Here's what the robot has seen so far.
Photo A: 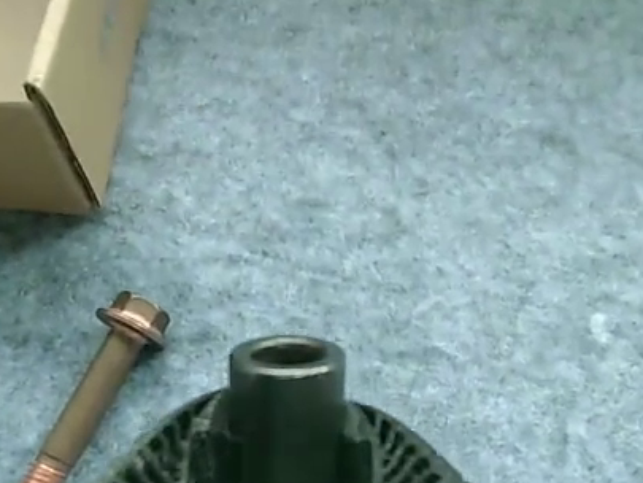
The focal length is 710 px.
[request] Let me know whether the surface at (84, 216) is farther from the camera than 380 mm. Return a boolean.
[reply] false
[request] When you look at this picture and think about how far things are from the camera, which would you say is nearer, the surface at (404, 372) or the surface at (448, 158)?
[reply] surface at (404, 372)
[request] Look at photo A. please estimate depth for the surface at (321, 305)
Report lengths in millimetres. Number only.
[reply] 204
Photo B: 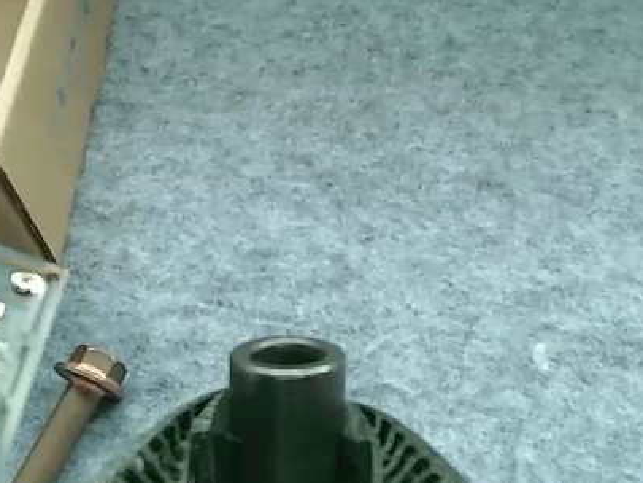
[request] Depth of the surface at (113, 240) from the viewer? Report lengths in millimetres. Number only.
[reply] 231
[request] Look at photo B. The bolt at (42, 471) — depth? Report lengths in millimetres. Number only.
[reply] 183
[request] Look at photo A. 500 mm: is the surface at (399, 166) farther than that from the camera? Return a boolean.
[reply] false
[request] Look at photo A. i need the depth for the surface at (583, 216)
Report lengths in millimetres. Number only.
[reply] 218
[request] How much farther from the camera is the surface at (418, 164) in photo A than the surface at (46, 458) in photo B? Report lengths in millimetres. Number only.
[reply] 43
